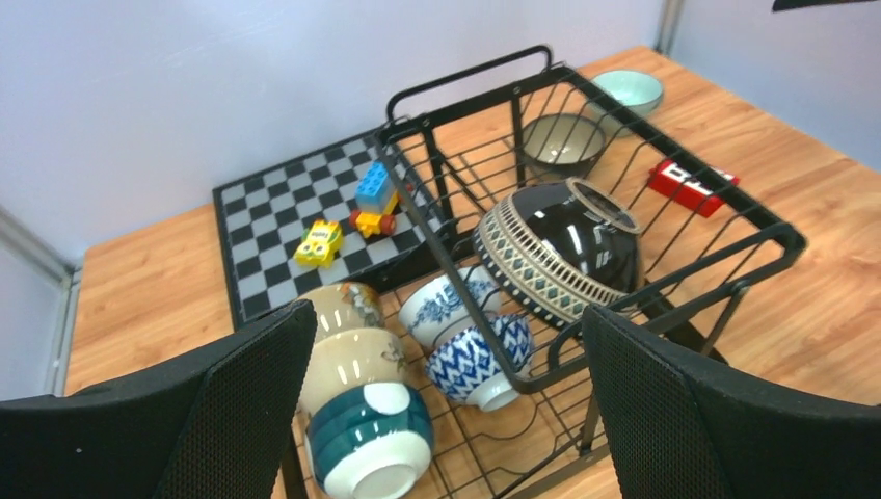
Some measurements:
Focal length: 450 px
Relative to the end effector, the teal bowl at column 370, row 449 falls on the left.
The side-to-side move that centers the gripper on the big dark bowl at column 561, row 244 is 60 millimeters right.
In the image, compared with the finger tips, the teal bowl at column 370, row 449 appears lower.
